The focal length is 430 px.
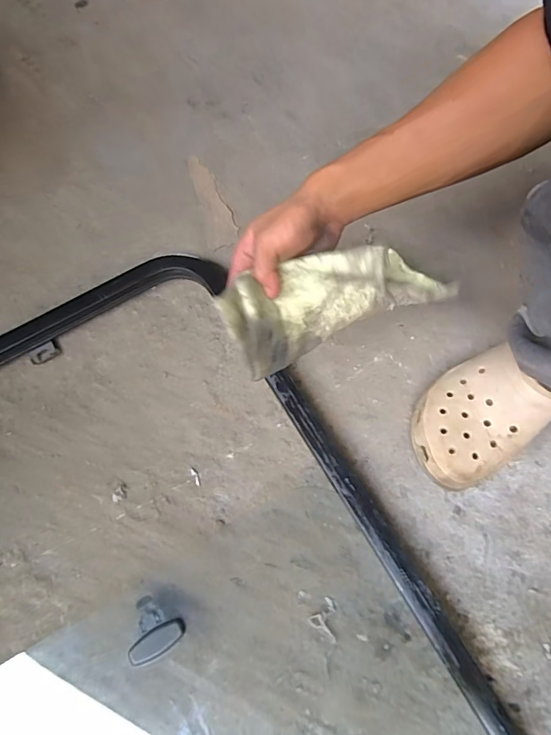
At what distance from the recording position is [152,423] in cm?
50.4

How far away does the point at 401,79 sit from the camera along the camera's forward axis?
682 millimetres

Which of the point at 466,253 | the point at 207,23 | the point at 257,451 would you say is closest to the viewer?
the point at 257,451

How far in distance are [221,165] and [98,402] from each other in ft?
1.261

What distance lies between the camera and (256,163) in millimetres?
644

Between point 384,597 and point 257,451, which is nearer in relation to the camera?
point 384,597

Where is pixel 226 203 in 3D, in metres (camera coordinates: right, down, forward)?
(-0.069, -0.234, 0.616)

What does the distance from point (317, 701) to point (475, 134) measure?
0.493 meters

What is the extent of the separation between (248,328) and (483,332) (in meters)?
0.315

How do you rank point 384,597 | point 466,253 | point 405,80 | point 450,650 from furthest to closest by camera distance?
point 405,80, point 466,253, point 384,597, point 450,650

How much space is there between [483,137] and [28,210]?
0.606 metres

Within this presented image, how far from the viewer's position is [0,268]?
601 millimetres

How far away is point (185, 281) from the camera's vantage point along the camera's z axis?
569 mm

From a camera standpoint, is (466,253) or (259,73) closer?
(466,253)

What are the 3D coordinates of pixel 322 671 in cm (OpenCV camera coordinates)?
(4.4, 28.4, 40.5)

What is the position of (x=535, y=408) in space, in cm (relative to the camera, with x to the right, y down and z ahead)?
(24.8, 3.9, 41.3)

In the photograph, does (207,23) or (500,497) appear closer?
(500,497)

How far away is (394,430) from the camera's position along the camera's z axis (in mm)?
488

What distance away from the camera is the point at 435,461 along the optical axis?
0.430m

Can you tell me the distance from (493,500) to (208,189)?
1.776 feet

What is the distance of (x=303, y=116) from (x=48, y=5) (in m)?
0.588

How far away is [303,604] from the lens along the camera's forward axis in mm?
424

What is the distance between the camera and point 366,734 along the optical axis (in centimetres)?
38.8
